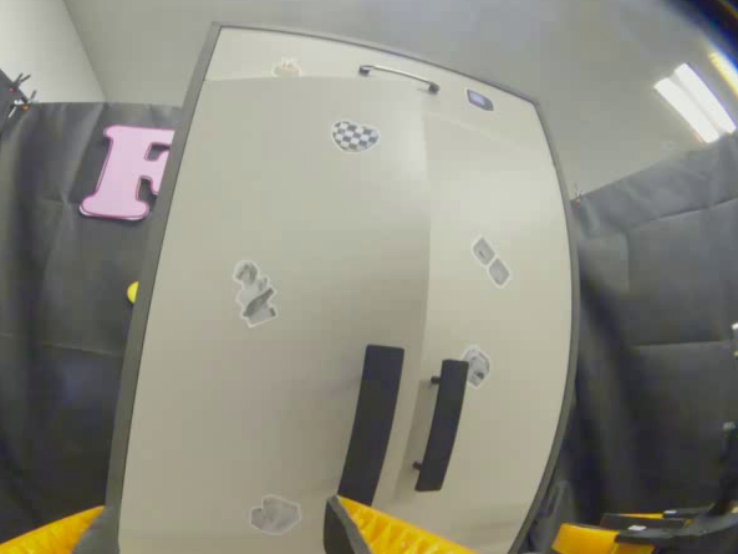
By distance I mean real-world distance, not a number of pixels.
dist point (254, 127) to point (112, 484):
46 centimetres
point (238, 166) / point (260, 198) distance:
5 centimetres
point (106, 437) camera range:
65 centimetres
